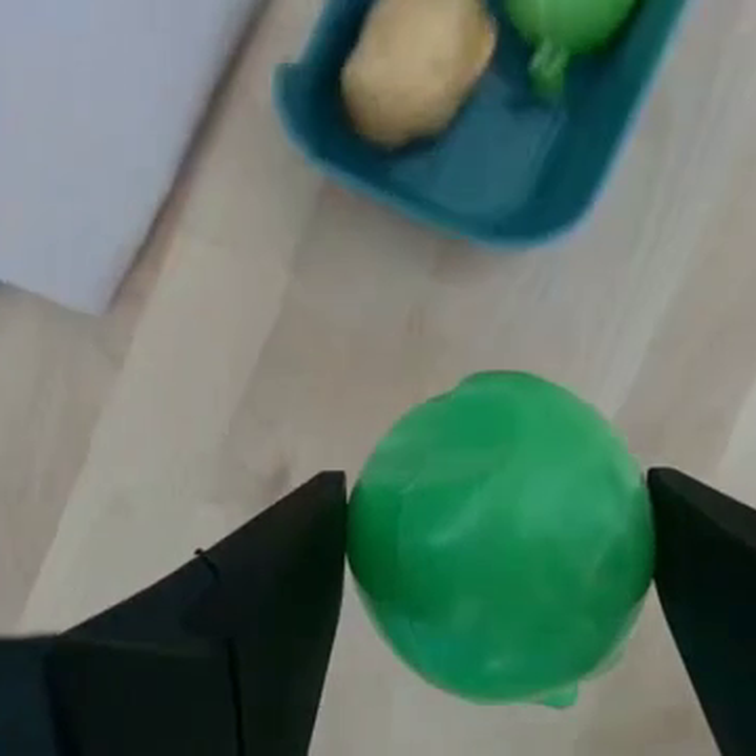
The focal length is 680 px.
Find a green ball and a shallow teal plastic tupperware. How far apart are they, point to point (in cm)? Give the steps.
Green ball: pixel (498, 517), depth ≈ 7.9 cm
Shallow teal plastic tupperware: pixel (498, 181), depth ≈ 25.2 cm
Gap in the image plane ≈ 9.1 cm
Depth gap = 25.2 - 7.9 = 17.3 cm
Distance = √(gap in the image plane² + depth gap²) = √(9.1² + 17.3²) = 19.5 cm
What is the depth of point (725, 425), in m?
0.27
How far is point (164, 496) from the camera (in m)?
0.26
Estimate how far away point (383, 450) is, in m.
0.09
